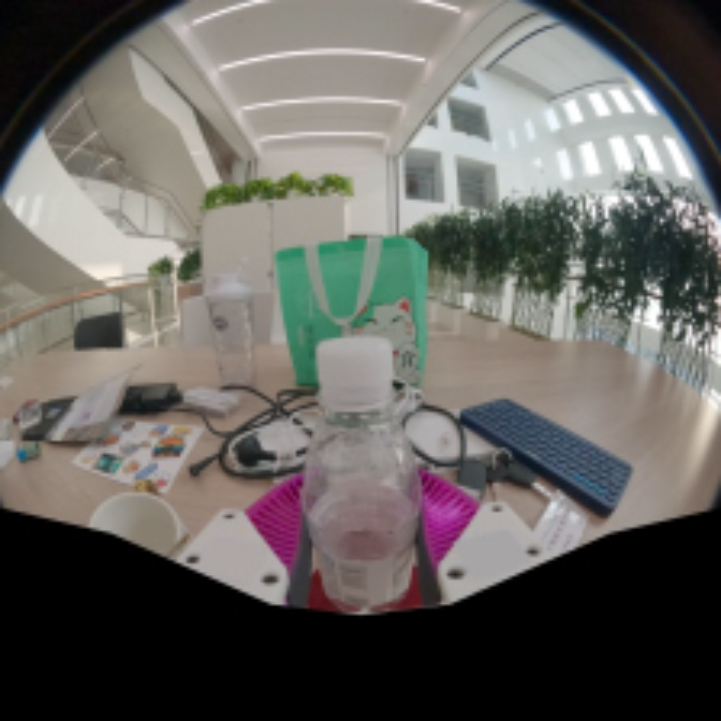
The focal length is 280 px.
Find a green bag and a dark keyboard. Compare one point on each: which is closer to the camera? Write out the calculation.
Green bag: pixel (374, 288), depth ~ 43.1 cm
Dark keyboard: pixel (584, 471), depth ~ 22.4 cm
Comparison: 22.4 < 43.1
Closer: dark keyboard
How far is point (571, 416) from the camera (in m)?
0.369
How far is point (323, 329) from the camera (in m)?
0.462
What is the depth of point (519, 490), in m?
0.237
